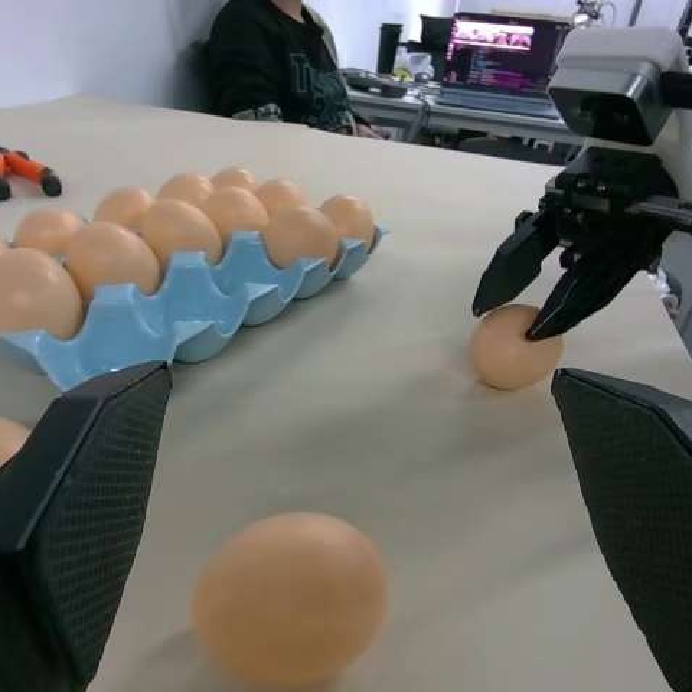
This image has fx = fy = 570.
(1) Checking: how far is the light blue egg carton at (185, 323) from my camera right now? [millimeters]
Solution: 255 mm
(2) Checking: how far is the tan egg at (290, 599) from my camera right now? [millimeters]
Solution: 134 mm
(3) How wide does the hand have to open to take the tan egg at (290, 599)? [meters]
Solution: 0.047 m
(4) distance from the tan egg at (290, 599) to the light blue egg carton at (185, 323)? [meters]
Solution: 0.150 m
